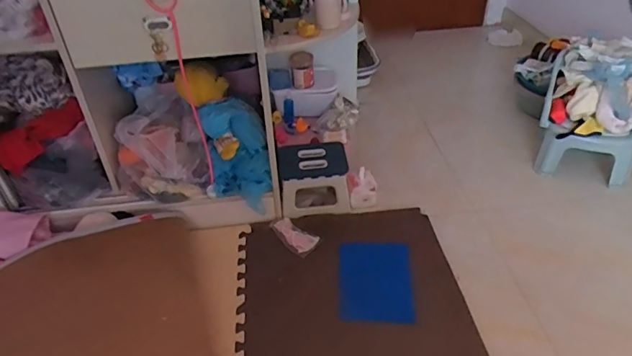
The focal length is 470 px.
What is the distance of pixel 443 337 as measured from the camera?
3.977 feet

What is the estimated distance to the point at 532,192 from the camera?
5.633ft

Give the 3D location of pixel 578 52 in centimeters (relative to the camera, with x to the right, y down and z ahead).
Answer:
(89.3, -42.5, 161.3)

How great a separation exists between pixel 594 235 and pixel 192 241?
4.216 ft

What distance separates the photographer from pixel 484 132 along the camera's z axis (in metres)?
2.17

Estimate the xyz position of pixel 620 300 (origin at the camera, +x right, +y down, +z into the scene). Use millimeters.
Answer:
(843, 339, 1310)

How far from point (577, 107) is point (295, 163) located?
0.97m

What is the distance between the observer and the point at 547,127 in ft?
5.38

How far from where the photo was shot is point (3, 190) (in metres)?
1.41

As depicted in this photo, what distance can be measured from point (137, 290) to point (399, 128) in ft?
4.08

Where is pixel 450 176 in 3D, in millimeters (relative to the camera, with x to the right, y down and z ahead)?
(513, -7, 1809)

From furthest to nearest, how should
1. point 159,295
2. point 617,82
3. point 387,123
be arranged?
1. point 387,123
2. point 617,82
3. point 159,295

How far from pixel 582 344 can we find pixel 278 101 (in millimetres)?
1146

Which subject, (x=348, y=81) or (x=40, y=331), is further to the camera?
(x=348, y=81)

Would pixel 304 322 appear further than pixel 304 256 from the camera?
No

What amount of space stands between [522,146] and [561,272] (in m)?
0.76

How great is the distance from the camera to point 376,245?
145.1 centimetres

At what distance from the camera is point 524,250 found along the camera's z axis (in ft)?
4.89

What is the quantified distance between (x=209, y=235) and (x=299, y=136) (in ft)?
1.49

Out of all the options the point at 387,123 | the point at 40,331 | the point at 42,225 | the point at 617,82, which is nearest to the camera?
the point at 40,331

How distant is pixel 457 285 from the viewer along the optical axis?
1.33 metres

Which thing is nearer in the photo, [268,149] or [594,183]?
[268,149]

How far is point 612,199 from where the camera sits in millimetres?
1624
